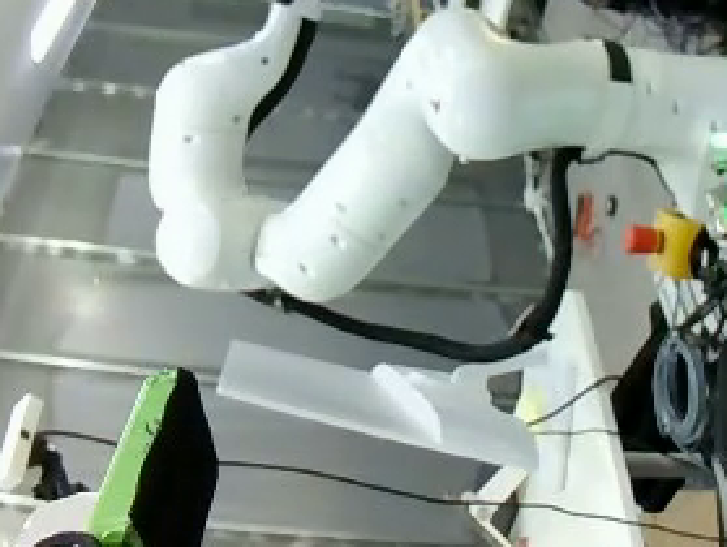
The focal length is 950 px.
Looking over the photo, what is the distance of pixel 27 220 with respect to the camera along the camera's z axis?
4082mm

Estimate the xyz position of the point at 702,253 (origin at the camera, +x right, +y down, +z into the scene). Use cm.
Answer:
(38.7, -1.7, 103.7)

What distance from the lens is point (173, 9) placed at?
532.3cm

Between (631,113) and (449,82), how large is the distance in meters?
0.192

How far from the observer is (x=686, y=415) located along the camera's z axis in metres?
1.006

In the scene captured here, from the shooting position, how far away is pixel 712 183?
92.5cm

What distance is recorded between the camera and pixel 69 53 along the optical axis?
4.803 metres

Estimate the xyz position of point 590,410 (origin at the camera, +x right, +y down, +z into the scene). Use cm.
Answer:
(26.9, 16.8, 110.8)

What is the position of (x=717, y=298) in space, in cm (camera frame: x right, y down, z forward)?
(38.0, 3.3, 97.3)

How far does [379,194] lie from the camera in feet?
2.871

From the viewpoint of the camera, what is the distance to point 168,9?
5313mm

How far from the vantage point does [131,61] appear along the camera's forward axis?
16.315 feet

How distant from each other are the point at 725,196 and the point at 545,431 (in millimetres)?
412

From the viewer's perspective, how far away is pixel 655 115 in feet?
2.898
